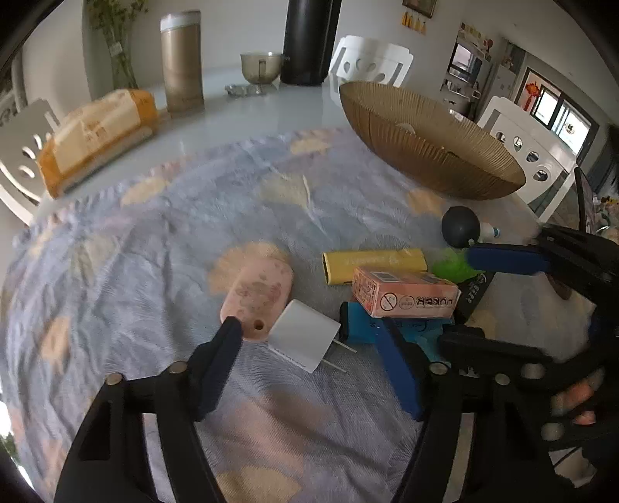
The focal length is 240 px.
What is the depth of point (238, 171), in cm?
21.8
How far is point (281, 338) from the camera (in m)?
0.109
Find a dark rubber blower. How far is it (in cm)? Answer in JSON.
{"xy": [460, 226], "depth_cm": 17.4}
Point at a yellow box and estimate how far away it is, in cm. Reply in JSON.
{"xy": [373, 263], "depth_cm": 16.0}
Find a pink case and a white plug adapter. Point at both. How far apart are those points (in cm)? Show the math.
Pink case: at (258, 296), depth ≈ 13.6 cm
White plug adapter: at (304, 335), depth ≈ 11.0 cm
Difference across the image ≈ 3.1 cm
Depth difference = 13.6 − 11.0 = 2.6 cm
Total distance = √(difference across the image² + depth difference²) = √(3.1² + 2.6²) = 4.0 cm
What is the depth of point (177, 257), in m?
0.154
